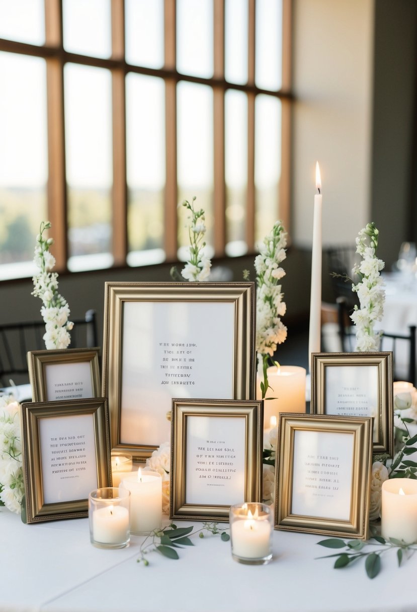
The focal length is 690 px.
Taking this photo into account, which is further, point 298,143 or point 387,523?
point 298,143

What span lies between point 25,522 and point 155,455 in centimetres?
24

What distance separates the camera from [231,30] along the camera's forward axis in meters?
6.89

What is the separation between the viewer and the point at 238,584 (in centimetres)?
94

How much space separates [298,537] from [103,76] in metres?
5.00

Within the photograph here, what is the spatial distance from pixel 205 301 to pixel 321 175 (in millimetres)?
6418

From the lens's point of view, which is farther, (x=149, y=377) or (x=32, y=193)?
(x=32, y=193)

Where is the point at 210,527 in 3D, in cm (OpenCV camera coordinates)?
(0, 36, 112)

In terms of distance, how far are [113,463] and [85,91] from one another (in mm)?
4534

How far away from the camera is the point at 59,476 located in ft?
3.80

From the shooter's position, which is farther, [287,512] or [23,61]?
[23,61]

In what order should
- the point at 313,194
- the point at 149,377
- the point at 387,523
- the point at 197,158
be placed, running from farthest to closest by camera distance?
the point at 313,194 > the point at 197,158 > the point at 149,377 > the point at 387,523

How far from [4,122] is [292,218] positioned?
407 cm

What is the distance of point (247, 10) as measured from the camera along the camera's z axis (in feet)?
23.2

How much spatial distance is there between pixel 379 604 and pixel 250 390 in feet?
1.50

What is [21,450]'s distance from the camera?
1171 millimetres

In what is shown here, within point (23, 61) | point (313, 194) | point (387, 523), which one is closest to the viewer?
point (387, 523)

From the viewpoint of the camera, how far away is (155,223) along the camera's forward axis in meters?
6.13

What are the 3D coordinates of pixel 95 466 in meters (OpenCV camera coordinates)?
(-0.20, 0.28, 1.18)

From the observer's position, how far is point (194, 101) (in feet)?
21.1

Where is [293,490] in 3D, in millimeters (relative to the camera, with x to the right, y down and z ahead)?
(136, 297, 1104)

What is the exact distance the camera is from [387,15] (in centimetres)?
732

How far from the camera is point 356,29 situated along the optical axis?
7199mm
